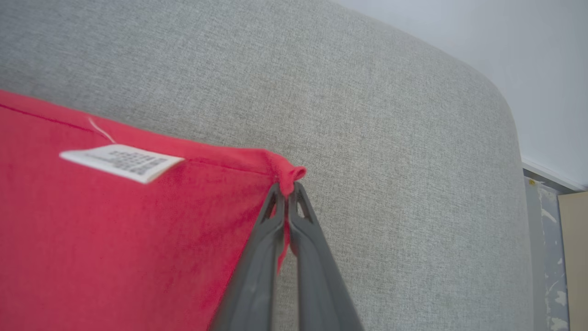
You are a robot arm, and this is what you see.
the spot at (518, 273) z distance from camera: 7.6 in.
the spot at (392, 113) observed depth: 7.3 in.
range to the spot at (125, 19): 5.6 in.
depth to the spot at (225, 121): 5.6 in.
direct distance the spot at (62, 49)–the spot at (451, 293): 11.9 in.
measured depth of the spot at (451, 293): 6.3 in.
